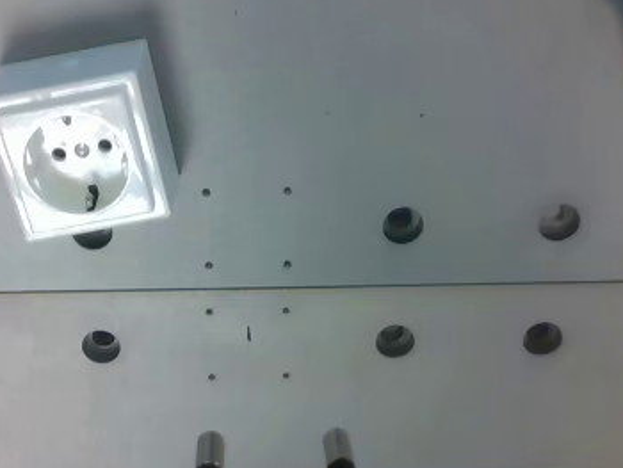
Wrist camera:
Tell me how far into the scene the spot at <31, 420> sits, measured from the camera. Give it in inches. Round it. 21 in.
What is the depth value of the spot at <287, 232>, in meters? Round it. 0.49 m.
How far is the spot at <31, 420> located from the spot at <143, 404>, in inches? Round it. 2 in.
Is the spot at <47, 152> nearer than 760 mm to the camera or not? Yes.
